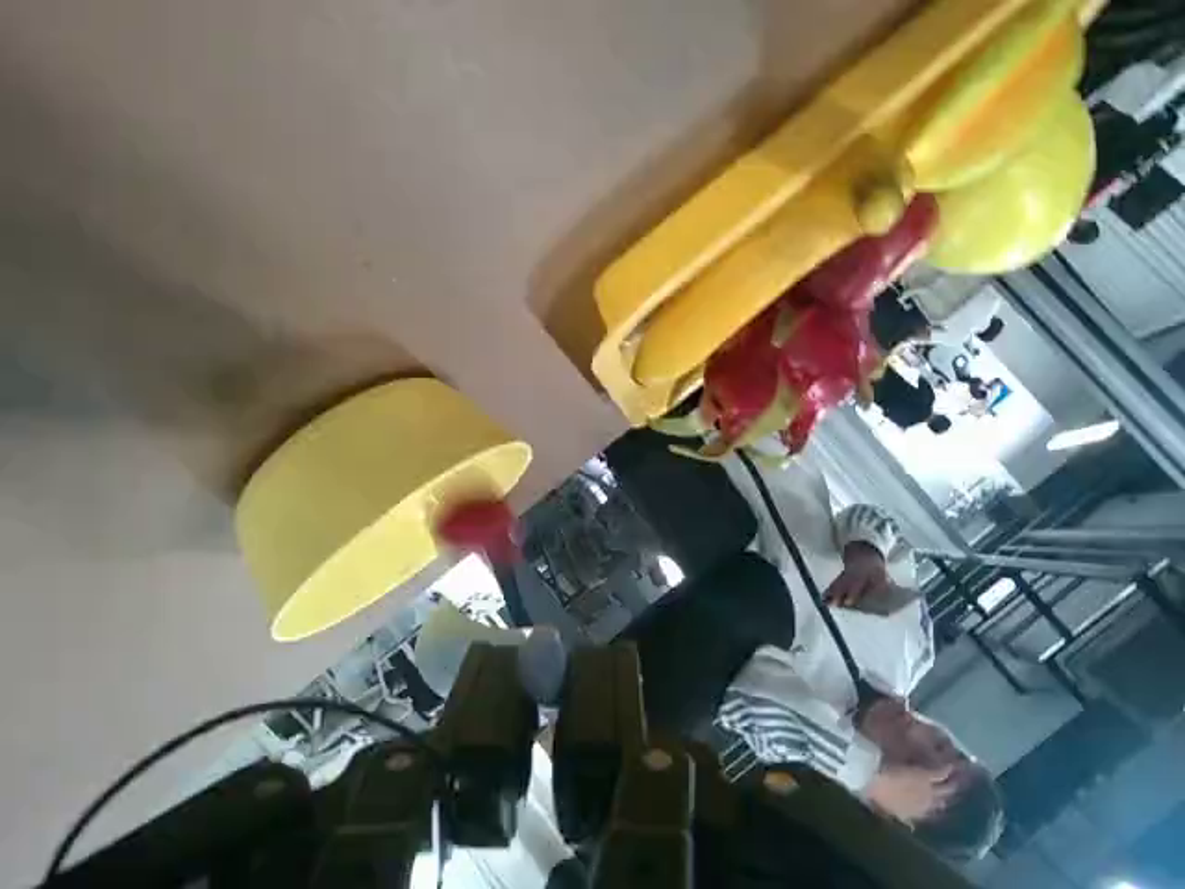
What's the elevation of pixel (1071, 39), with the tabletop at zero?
5.0 centimetres
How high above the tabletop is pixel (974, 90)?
4.4 centimetres
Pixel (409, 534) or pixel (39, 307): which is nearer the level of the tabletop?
pixel (39, 307)
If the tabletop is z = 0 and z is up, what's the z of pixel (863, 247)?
5.6 centimetres
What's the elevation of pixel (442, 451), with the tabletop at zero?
4.0 centimetres
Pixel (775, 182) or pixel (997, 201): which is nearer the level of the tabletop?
pixel (775, 182)
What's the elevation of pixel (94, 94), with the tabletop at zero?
0.0 centimetres
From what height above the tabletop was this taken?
11.0 centimetres
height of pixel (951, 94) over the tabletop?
3.9 centimetres
